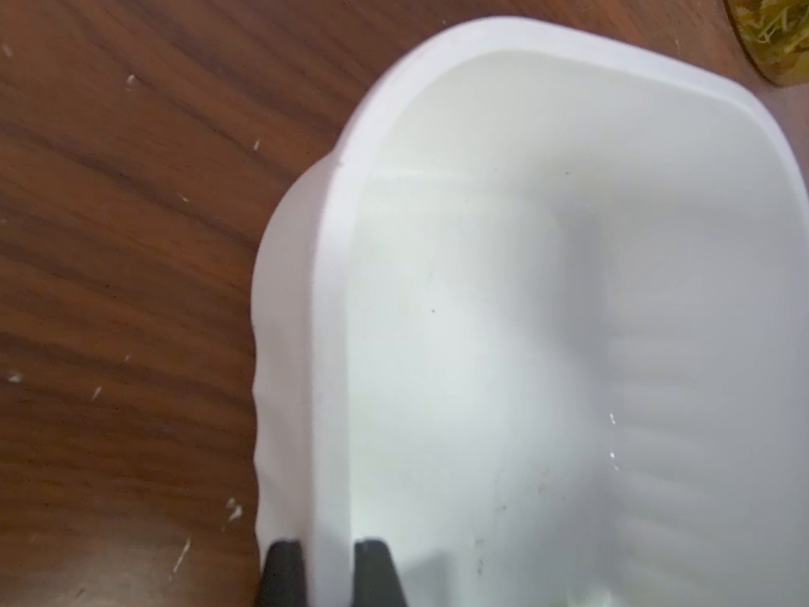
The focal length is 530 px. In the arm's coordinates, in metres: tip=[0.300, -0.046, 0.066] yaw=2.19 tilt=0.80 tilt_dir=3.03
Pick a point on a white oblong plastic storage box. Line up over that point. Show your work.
White oblong plastic storage box: pixel (540, 391)
Where the gripper would land: (240, 481)
Gap right in the image ≈ 0.108 m
Gap up in the image ≈ 0.012 m
Image right, in the arm's axes = (cos(yaw), sin(yaw)) = (cos(2.19), sin(2.19)) = (-0.580, 0.814)
Image up, in the arm's axes = (-sin(yaw), cos(yaw)) = (-0.814, -0.580)
Move = gap right · image right + gap up · image up = 0.108 · (-0.580, 0.814) + 0.012 · (-0.814, -0.580) = (-0.072, 0.081) m
Goal = tip + move = (0.300, -0.046) + (-0.072, 0.081) = (0.228, 0.035) m
Length of the move = √((-0.072)² + 0.081²) = 0.108 m
Lined up before the move (within 0.02 m)? 0.108 ≥ 0.02, so no
